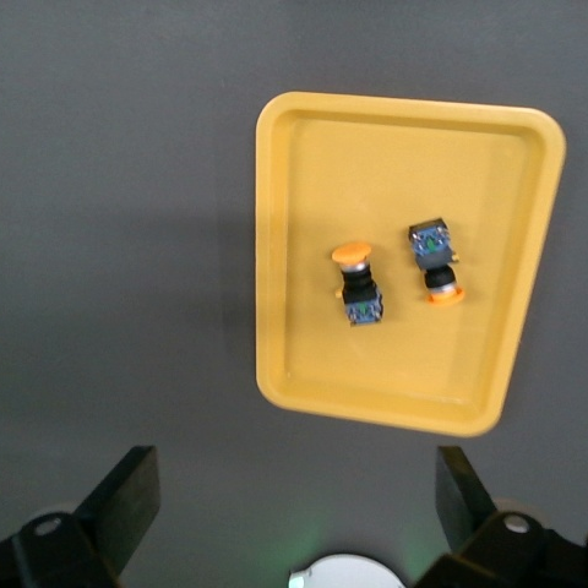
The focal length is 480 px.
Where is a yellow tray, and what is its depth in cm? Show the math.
Position in the image: (355, 168)
Endpoints: (389, 424), (413, 100)
Span in pixels = √((413 − 389)² + (424 − 100)²) = 325 px
Actual span ≈ 33.5 cm
Depth = focal length × actual span ÷ span in pixels = 480 × 33.5 ÷ 325 = 49.5 cm
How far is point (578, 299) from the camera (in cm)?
46.6
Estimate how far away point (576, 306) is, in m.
0.469
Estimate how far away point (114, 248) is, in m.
0.540
